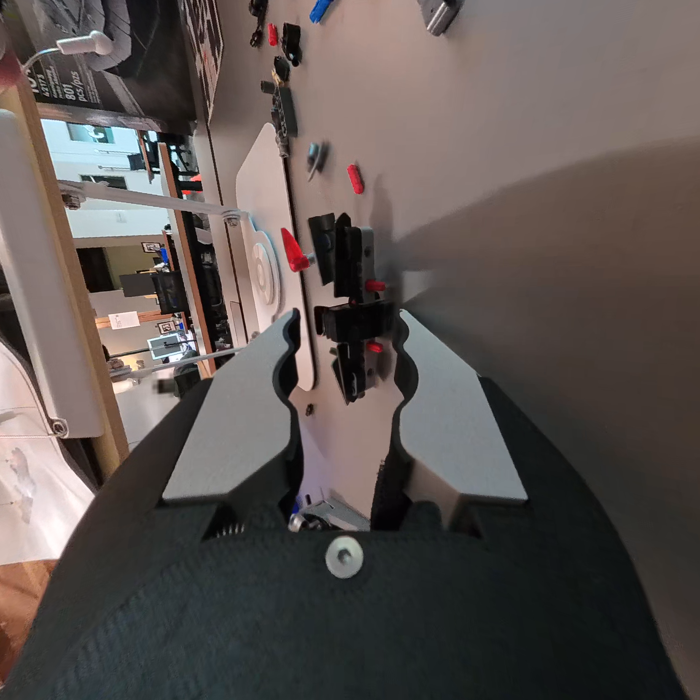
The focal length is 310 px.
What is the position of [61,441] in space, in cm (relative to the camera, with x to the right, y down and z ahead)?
(-19.7, 6.2, 20.8)

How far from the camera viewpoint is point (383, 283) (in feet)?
0.480

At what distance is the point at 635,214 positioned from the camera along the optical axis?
0.234 feet

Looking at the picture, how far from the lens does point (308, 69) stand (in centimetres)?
17.6

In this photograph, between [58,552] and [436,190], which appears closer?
[436,190]

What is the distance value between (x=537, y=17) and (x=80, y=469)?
0.322 metres

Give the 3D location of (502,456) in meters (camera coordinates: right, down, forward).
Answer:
(0.034, 0.024, 0.070)

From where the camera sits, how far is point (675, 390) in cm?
7.2

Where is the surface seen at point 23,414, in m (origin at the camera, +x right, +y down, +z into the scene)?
(-0.227, 0.045, 0.212)

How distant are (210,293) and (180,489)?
3921 mm

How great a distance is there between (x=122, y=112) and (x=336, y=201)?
493mm

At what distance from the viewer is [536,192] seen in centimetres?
8.8

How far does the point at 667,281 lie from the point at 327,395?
0.715 feet

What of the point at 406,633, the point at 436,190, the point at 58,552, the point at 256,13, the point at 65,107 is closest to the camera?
the point at 406,633

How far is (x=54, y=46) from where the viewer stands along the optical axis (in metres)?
0.385

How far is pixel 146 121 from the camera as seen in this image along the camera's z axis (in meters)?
0.469

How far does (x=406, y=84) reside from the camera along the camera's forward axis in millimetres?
118

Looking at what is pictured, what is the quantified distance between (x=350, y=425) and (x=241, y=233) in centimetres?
30.1

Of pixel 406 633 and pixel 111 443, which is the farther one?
pixel 111 443

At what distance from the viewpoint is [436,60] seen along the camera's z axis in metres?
0.105

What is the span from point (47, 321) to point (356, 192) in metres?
0.211

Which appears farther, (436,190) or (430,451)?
(436,190)

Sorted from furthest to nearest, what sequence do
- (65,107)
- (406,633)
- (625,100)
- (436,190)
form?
(65,107)
(436,190)
(625,100)
(406,633)
